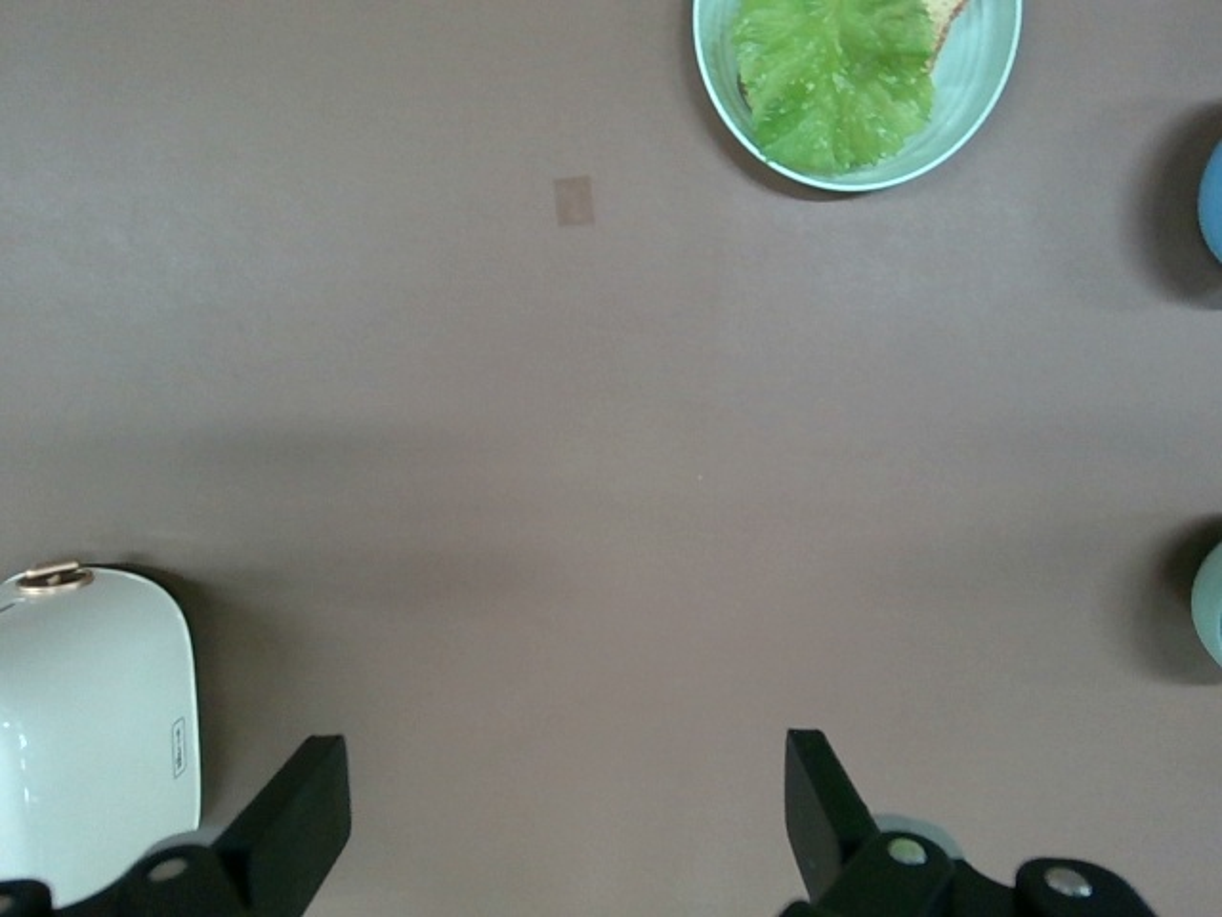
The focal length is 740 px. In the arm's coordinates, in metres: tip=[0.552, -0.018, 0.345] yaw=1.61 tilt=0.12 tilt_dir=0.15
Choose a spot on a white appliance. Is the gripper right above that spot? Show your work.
White appliance: pixel (100, 726)
Going straight down, the gripper lands at: (594, 453)
Gap right in the image ≈ -0.285 m
Gap up in the image ≈ -0.130 m
Image right, in the arm's axes = (cos(yaw), sin(yaw)) = (cos(1.61), sin(1.61)) = (-0.039, 0.999)
Image up, in the arm's axes = (-sin(yaw), cos(yaw)) = (-0.999, -0.039)
Move = gap right * image right + gap up * image up = -0.285 * (-0.039, 0.999) + (-0.130) * (-0.999, -0.039) = (0.141, -0.280) m
New position = tip + move = (0.552, -0.018) + (0.141, -0.280) = (0.693, -0.298) m
Distance to move = sqrt(0.141^2 + (-0.280)^2) = 0.313 m
Lined up (within 0.02 m)? 0.313 >= 0.02, so no
